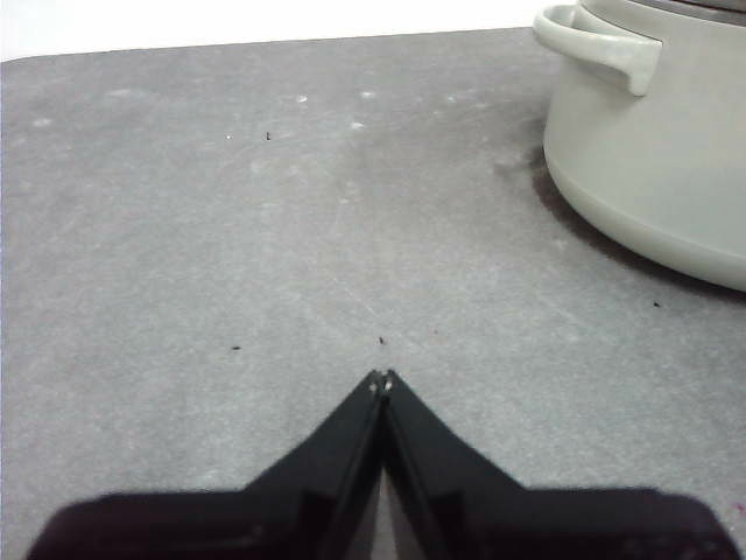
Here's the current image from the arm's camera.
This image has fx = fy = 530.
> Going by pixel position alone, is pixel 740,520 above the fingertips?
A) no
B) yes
A
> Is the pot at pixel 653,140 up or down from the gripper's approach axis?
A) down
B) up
B
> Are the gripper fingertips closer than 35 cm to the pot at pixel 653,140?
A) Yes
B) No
A
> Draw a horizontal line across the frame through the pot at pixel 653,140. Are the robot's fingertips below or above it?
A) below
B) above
A
